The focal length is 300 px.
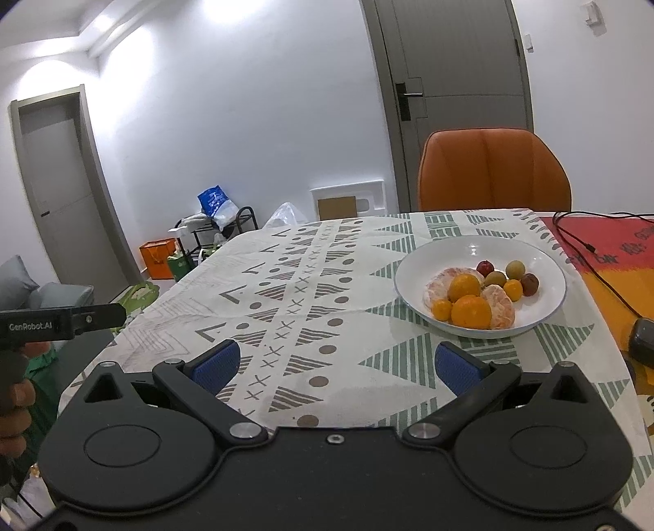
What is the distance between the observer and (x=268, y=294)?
0.44 metres

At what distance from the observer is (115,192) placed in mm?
2218

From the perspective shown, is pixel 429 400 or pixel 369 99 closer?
pixel 429 400

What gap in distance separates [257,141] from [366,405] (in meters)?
1.95

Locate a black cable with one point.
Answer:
(589,244)

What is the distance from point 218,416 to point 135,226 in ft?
10.16

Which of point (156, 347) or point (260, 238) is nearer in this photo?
point (156, 347)

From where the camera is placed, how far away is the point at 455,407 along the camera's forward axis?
0.06 metres

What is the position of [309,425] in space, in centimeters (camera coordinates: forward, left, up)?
(23.6, 2.2, -13.2)

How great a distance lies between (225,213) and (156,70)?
135.5 cm

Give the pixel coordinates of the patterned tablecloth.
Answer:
(285, 294)

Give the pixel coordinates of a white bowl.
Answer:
[543,257]

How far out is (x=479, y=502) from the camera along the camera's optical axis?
3.5cm

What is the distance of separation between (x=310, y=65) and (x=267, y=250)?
1513 mm

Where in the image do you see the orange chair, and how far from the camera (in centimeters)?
(495,167), 78.2 centimeters

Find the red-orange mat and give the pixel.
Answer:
[613, 278]

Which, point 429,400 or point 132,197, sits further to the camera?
point 132,197

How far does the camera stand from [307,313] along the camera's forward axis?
0.39 m

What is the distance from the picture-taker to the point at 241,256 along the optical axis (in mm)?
612

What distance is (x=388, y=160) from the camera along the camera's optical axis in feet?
5.71

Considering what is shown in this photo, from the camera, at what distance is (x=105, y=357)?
363 millimetres

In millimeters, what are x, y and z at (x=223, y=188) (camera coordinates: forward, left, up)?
(2073, 818, 595)
